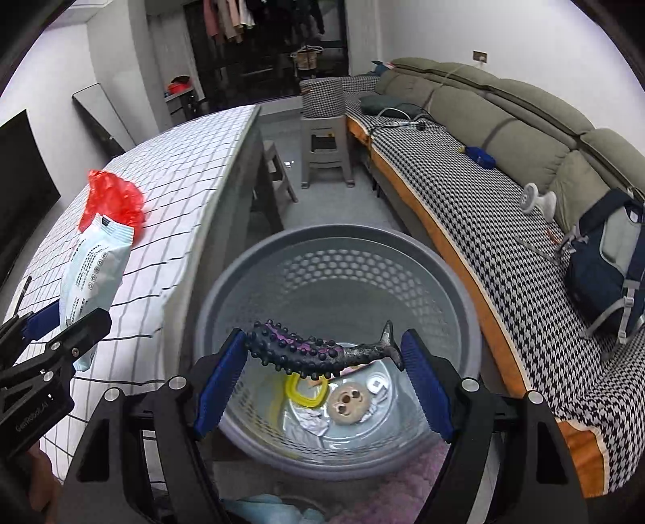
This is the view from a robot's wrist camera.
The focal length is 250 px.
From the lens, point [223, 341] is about 9.2 in away.
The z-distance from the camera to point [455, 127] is 44.0 in.
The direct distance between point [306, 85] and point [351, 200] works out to 31.5 in.
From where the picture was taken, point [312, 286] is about 13.7 in away.
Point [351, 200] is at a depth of 59.7 in.
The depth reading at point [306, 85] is 45.9 in.
